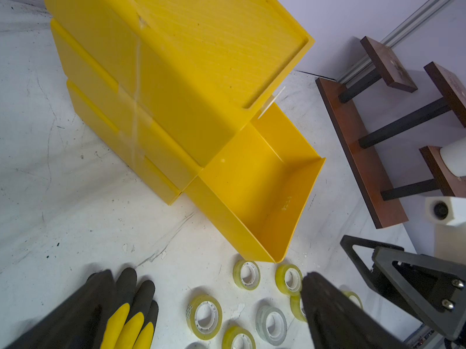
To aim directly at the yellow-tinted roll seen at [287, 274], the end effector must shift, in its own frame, down.
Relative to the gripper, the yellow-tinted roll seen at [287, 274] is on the right.
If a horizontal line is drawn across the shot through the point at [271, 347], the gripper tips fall above it.
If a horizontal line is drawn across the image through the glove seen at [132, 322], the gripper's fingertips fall above it.
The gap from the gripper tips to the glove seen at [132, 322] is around 20.1 cm.
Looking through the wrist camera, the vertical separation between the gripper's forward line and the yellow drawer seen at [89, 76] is 7.9 cm up.
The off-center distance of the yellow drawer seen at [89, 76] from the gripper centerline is 12.1 cm left.
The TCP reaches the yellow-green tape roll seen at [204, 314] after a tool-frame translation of 0.9 cm left, 21.7 cm down and 10.6 cm forward.
